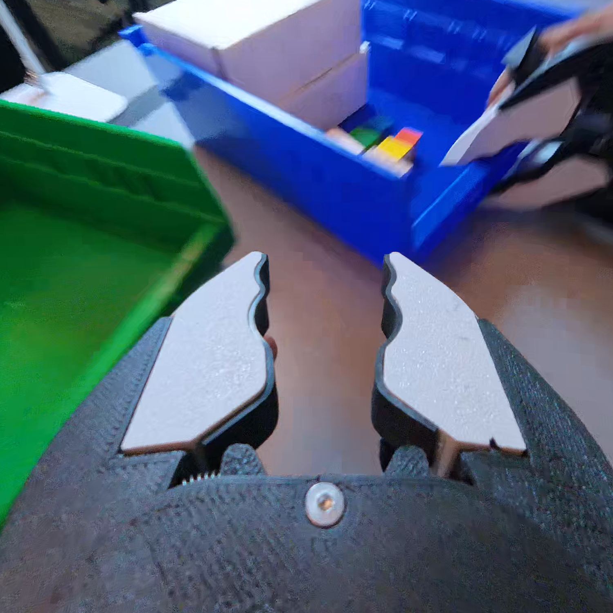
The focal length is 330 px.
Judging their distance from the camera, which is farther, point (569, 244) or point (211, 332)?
point (569, 244)

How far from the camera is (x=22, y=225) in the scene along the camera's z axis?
311 mm

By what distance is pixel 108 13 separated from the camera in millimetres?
2230

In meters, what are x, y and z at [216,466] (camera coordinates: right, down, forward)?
(-0.018, 0.032, 0.071)

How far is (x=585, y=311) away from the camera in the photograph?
215 mm

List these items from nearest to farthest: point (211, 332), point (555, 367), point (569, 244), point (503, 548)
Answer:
point (503, 548) < point (211, 332) < point (555, 367) < point (569, 244)

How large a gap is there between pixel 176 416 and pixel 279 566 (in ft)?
0.11

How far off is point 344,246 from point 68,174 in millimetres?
221

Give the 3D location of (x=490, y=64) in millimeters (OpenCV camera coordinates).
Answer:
(156, -206, 253)

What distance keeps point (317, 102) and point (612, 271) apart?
27.6 centimetres

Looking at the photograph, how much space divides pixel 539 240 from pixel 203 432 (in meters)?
0.28

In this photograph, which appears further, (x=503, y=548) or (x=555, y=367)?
(x=555, y=367)

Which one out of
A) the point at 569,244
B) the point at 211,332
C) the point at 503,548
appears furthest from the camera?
the point at 569,244

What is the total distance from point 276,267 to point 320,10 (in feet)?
0.67

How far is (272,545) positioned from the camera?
0.05 metres

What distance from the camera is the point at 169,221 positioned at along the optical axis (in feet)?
0.82

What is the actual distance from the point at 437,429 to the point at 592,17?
24.9 centimetres

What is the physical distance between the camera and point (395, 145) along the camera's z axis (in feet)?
0.89

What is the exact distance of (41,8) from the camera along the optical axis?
2.42 metres

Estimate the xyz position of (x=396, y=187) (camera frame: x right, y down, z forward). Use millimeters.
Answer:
(46, -62, 161)

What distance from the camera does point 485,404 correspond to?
69mm

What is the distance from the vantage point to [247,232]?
0.922ft
